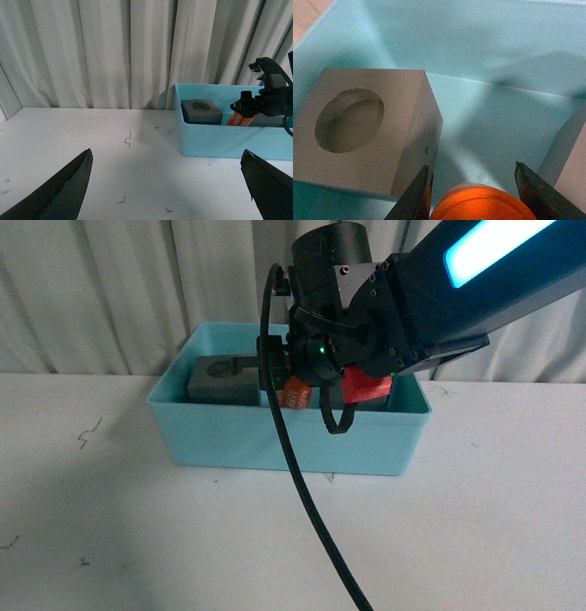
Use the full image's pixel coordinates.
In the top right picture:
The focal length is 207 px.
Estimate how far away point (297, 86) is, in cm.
16.3
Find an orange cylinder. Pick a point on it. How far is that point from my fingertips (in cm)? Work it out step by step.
Where the fingertips would meet: pixel (463, 168), depth ≈ 10.0 cm
Orange cylinder: pixel (483, 216), depth ≈ 6.9 cm
Ahead = object depth - fingertip depth = 6.9 - 10.0 = -3.1 cm
Right of the fingertips ≈ 0.4 cm
Down from the fingertips ≈ 0.9 cm
Total distance = √(ahead² + right² + down²) = √((-3.1)² + 0.4² + 0.9²) = 3.3 cm
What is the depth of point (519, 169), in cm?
9.4
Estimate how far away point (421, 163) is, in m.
0.162
